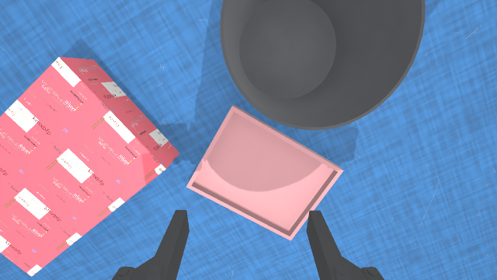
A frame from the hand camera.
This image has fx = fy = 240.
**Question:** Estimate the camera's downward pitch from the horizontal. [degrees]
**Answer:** 74

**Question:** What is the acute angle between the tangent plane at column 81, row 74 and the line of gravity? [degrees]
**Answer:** 1

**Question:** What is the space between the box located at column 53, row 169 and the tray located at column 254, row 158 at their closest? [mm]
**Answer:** 21

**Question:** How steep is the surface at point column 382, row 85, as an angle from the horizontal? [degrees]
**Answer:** 90

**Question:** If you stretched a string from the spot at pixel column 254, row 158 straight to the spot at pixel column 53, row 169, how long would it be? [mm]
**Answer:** 168

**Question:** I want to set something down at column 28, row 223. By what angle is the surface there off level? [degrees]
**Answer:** 0

